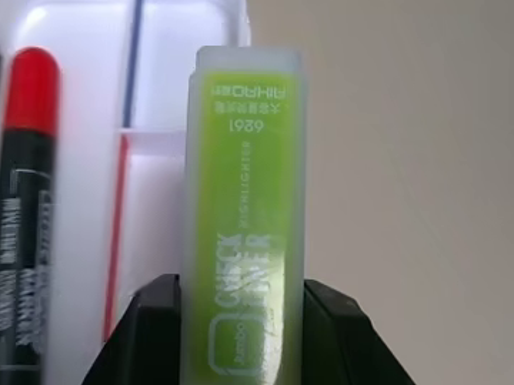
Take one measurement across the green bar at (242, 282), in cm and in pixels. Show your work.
Physical size ≈ 2.3 cm
Edges: (181, 282), (301, 283)
Apparent size = √((301 − 181)² + (283 − 282)²) = 120 px
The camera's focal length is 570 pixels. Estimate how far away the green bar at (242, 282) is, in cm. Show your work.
Distance = focal length × physical size ÷ apparent size = 570 × 2.3 ÷ 120 = 10.9 cm
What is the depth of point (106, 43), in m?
0.196
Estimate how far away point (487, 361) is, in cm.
16.4
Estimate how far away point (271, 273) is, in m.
0.107
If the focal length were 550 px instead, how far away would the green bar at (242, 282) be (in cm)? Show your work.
Distance = focal length × physical size ÷ apparent size = 550 × 2.3 ÷ 120 = 10.5 cm
